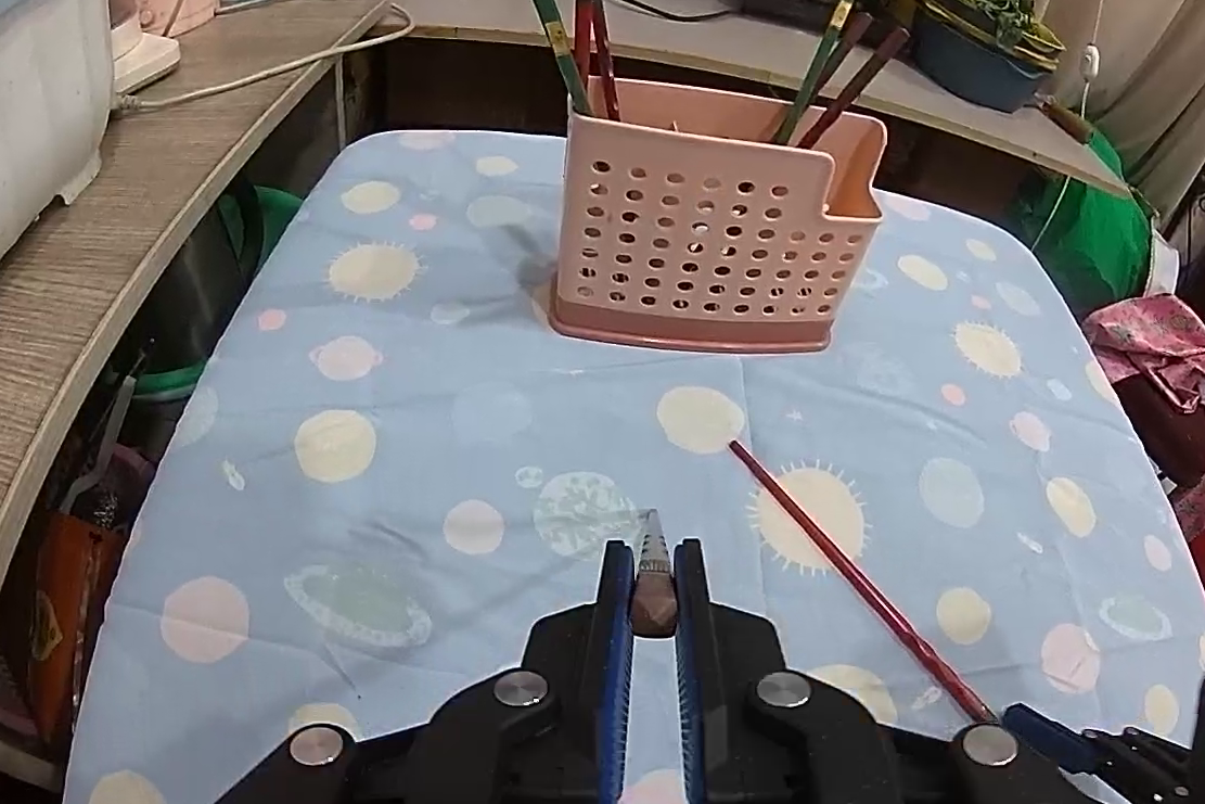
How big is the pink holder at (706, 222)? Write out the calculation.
True size ≈ 15.9 cm
Opposite edges: (704, 351), (733, 94)
Apparent size = √((733 − 704)² + (351 − 94)²) = 259 px
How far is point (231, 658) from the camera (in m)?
0.24
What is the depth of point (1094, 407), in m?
0.46
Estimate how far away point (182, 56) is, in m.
0.47
